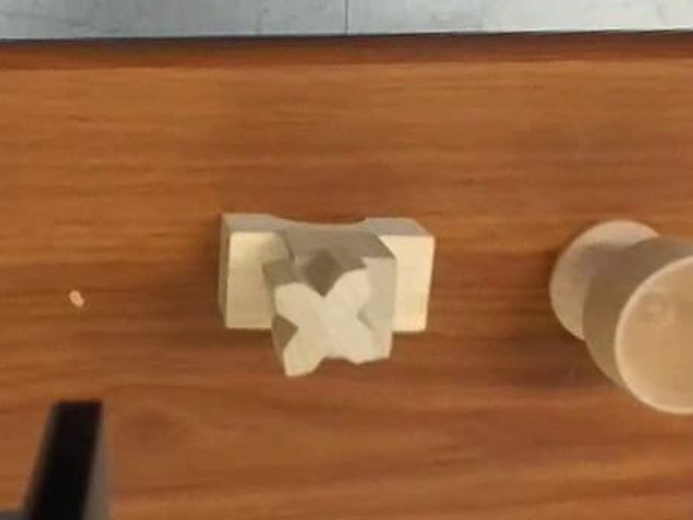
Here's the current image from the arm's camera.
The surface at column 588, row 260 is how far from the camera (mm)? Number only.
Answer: 362
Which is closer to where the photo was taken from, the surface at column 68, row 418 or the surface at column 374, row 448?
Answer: surface at column 68, row 418
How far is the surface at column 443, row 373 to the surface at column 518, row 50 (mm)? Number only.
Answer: 107
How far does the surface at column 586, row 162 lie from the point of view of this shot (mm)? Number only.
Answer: 369
